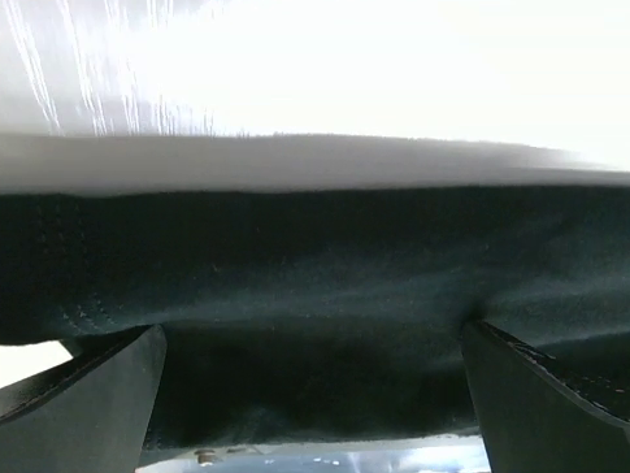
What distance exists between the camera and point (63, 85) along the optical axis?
72mm

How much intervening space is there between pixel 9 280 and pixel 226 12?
62 mm

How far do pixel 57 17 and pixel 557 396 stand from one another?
9.6 centimetres

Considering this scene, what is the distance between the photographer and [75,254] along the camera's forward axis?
92 millimetres

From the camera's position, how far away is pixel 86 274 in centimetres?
9.2

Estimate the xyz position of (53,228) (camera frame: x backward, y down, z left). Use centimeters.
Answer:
(-9.1, -0.1, 4.7)

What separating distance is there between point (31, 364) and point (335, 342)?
11.2 centimetres

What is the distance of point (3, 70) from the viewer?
0.226ft

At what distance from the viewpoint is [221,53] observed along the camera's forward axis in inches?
2.72

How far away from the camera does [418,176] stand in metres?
0.096

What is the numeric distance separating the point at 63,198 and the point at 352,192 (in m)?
0.053

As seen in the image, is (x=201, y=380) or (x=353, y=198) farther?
(x=201, y=380)

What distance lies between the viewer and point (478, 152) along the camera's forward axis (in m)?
0.090

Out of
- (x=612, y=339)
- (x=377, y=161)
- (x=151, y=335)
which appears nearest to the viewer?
(x=377, y=161)

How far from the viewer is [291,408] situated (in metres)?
0.161

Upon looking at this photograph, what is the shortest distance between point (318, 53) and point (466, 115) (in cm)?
2.7

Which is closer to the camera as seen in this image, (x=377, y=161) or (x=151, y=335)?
(x=377, y=161)

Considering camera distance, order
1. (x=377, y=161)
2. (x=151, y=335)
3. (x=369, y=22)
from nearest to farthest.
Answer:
(x=369, y=22) < (x=377, y=161) < (x=151, y=335)

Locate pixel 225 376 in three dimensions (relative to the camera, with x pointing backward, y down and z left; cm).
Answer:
(-15.1, 4.2, 2.7)

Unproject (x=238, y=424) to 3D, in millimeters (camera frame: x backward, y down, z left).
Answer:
(-160, 60, 25)

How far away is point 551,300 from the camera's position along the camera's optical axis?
12.7 cm

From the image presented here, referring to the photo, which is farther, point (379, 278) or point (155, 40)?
point (379, 278)
